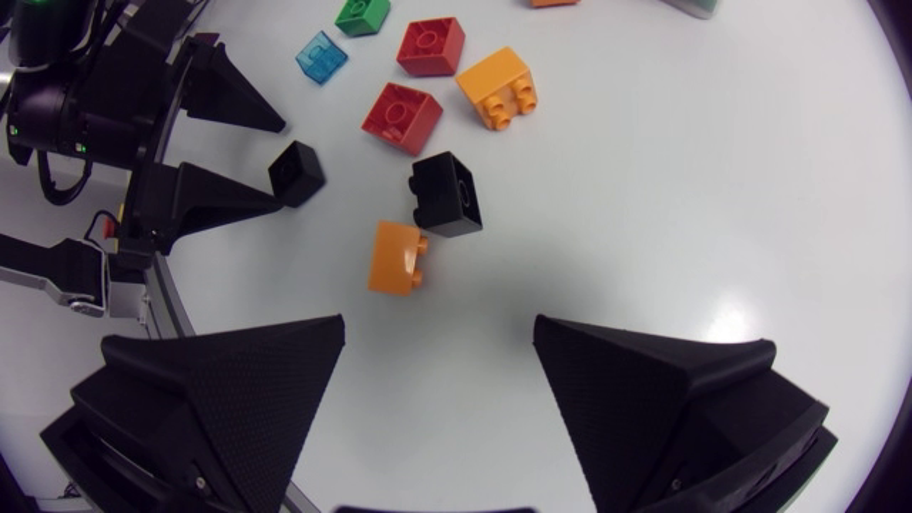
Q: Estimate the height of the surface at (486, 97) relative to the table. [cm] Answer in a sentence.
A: Its height is 3.0 centimeters.
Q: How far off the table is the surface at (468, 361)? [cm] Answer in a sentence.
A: Its height is 0.0 centimeters.
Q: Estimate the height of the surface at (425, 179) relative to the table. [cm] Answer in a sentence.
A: It's 3.1 centimeters up.
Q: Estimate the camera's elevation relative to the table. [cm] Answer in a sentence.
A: It's 15.3 centimeters up.
